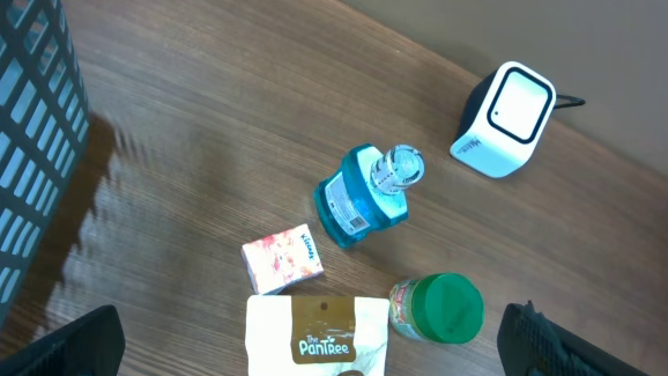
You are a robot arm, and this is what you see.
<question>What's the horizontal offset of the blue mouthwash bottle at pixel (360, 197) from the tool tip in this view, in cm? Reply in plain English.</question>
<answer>Measured sideways from the fingers, the position of the blue mouthwash bottle at pixel (360, 197) is 4.1 centimeters right.</answer>
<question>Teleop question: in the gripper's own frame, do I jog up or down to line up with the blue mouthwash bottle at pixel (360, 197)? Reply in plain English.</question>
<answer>To aim directly at the blue mouthwash bottle at pixel (360, 197), the end effector must shift, in its own frame, down.</answer>
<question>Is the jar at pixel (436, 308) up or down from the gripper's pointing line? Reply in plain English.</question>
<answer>To aim directly at the jar at pixel (436, 308), the end effector must shift, in its own frame, down.</answer>
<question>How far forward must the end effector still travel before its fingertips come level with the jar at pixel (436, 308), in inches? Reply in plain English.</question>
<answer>The approach depth from the fingertips to the jar at pixel (436, 308) is about 7.8 inches.</answer>
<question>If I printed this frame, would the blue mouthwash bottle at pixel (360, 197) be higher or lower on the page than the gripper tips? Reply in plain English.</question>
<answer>The blue mouthwash bottle at pixel (360, 197) is higher in the frame.</answer>
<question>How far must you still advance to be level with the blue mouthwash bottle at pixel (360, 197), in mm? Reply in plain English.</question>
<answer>The blue mouthwash bottle at pixel (360, 197) lies ahead of the gripper tips, along the gripper axis, by 217 millimeters.</answer>
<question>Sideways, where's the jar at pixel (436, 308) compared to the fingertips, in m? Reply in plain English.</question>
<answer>To be in line with the jar at pixel (436, 308), the fingertips should slide 0.116 meters right.</answer>
